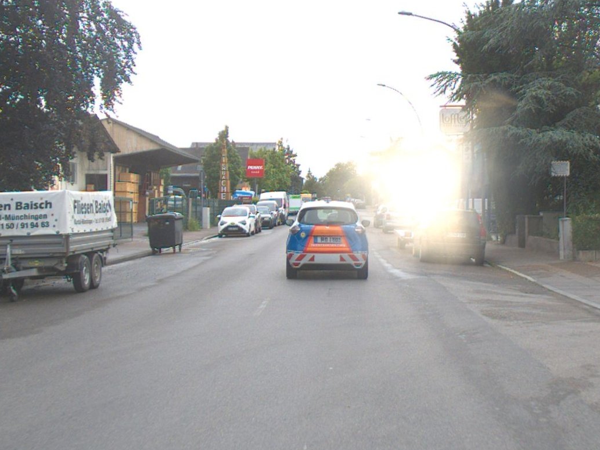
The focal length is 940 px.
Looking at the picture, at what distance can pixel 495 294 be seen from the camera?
1699 centimetres

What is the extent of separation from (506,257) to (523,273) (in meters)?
5.50

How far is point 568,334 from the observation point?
38.0 feet

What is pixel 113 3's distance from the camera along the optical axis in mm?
25808

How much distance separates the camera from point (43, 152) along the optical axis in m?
23.9

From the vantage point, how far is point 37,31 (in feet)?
76.1

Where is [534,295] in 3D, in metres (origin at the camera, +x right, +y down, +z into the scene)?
(4.35, 1.25, 17.20)

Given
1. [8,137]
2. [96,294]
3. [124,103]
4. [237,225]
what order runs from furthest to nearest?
[237,225], [124,103], [8,137], [96,294]

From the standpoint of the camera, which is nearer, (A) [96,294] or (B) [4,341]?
(B) [4,341]

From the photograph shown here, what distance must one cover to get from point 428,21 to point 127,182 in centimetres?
3760

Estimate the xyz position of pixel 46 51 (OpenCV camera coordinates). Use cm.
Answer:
(-594, -389, 2236)

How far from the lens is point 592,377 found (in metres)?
8.54

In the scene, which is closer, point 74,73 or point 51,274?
point 51,274

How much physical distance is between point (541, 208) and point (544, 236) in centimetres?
356

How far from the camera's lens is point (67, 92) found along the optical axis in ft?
74.5

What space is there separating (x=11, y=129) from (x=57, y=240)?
27.8 feet

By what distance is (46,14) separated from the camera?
23.6m

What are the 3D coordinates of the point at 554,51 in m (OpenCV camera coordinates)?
(8.70, -5.66, 31.43)

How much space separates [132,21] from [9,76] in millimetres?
4087

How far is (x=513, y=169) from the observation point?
32.2m

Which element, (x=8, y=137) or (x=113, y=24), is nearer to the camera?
(x=8, y=137)

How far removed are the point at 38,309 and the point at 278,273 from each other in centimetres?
752

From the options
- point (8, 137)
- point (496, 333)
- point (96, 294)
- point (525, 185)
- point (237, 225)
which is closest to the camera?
point (496, 333)
